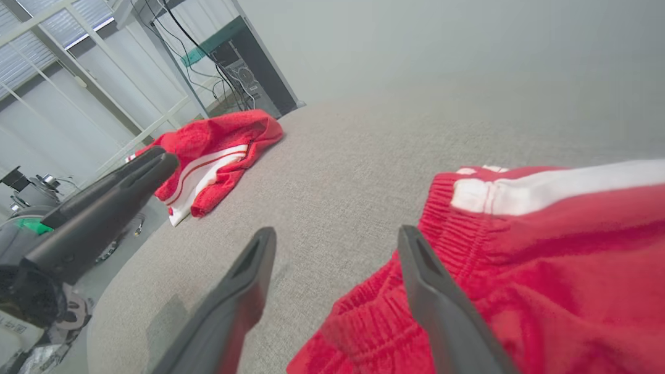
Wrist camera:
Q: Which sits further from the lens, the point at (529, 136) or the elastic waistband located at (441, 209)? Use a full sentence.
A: Of the elastic waistband located at (441, 209) and the point at (529, 136), the one with the larger depth is the point at (529, 136).
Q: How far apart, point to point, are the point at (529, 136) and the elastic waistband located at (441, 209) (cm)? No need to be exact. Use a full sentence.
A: From the point at (529, 136) to the elastic waistband located at (441, 209) it is 11 centimetres.
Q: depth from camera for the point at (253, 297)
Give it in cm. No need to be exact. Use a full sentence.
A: The point at (253, 297) is at a depth of 8 centimetres.
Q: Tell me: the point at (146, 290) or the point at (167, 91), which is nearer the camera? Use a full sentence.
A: For the point at (146, 290) versus the point at (167, 91), closer to the camera is the point at (146, 290).
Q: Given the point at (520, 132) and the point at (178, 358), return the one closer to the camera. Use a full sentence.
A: When the point at (520, 132) and the point at (178, 358) are compared by distance to the camera, the closer is the point at (178, 358).
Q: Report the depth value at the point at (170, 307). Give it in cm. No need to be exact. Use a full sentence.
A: The camera sees the point at (170, 307) at a depth of 27 centimetres.
